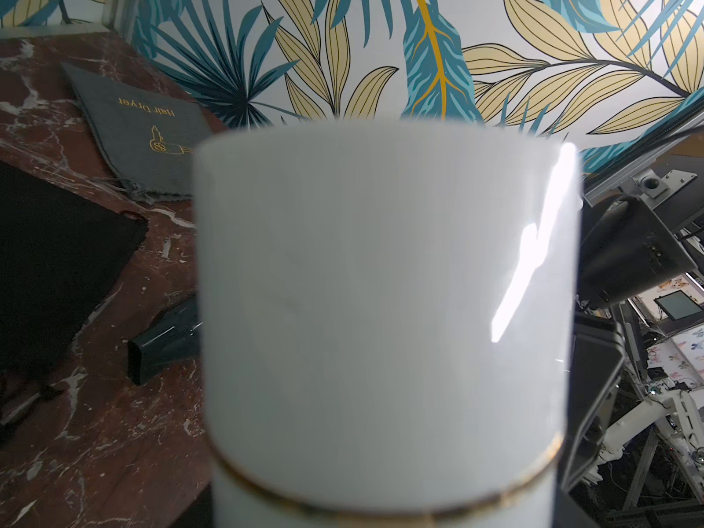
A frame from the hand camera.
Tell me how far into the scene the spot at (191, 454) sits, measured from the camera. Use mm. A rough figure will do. Roughly 353 mm.
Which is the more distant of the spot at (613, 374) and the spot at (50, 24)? The more distant is the spot at (50, 24).
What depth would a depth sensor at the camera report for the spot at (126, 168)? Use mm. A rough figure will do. About 481 mm from the camera.
